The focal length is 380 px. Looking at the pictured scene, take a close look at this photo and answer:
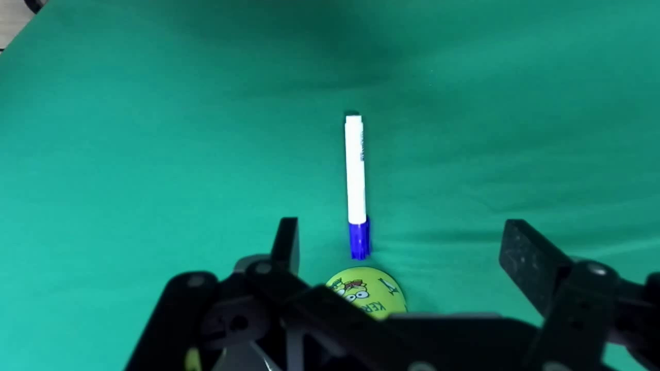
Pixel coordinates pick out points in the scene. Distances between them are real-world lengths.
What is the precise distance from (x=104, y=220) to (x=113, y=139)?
3.11 inches

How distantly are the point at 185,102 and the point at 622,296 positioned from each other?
316mm

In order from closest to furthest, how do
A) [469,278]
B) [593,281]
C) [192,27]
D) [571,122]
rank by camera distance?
1. [593,281]
2. [192,27]
3. [571,122]
4. [469,278]

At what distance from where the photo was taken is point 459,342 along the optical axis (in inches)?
3.45

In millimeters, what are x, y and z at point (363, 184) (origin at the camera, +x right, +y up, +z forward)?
(28, 2, 338)

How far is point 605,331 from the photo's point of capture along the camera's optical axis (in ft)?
0.273

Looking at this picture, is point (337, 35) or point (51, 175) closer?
point (337, 35)

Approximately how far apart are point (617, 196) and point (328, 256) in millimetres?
273

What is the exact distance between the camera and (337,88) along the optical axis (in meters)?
0.320

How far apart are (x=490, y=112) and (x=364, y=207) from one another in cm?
13.7

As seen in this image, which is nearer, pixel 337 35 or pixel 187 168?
pixel 337 35

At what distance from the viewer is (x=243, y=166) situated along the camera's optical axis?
33.9 centimetres

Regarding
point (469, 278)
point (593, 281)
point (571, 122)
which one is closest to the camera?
point (593, 281)

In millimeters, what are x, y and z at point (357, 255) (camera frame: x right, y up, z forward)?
(23, -64, 356)

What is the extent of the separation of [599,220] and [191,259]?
0.389 meters

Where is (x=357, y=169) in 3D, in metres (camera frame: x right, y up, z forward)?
(0.022, 0.015, 0.334)

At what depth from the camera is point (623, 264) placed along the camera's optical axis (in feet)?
1.206

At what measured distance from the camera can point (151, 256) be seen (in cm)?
36.4

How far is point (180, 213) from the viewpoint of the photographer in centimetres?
35.1

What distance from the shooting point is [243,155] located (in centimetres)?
33.6

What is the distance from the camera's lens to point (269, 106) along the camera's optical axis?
324 millimetres

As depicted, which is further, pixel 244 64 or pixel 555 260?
pixel 244 64

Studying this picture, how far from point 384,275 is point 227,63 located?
236 millimetres
